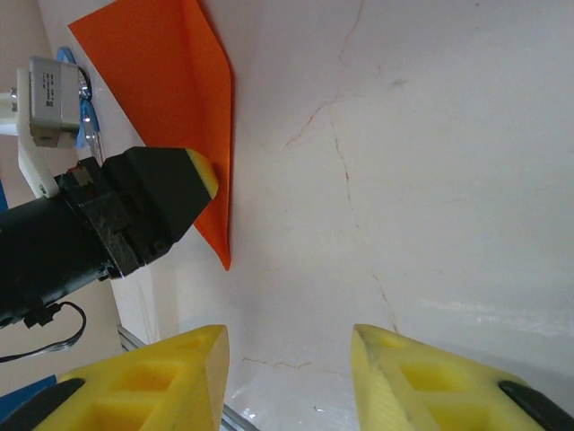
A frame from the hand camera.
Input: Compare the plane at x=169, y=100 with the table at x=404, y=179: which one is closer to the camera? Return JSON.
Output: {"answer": "table"}
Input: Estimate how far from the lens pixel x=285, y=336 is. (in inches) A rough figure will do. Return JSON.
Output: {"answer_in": 9}
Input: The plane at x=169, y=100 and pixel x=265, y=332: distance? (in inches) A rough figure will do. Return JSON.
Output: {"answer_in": 7}
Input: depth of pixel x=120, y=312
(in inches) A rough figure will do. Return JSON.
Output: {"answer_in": 28}
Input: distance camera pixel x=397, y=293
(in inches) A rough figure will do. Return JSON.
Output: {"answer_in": 6}
